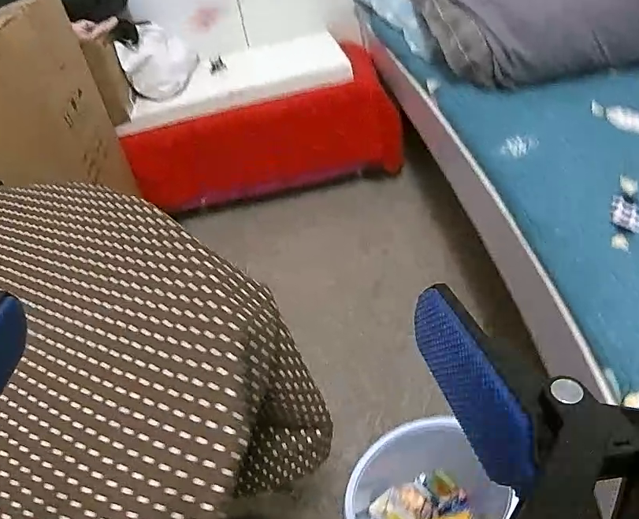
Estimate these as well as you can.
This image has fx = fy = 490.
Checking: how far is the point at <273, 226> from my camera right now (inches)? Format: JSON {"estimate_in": 56.8}
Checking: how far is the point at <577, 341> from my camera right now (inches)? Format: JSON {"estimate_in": 23.7}
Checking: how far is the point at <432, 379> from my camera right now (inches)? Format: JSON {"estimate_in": 41.0}
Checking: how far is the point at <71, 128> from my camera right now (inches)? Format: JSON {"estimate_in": 35.9}
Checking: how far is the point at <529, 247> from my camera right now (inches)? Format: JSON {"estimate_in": 28.4}
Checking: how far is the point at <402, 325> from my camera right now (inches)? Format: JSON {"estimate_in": 45.2}
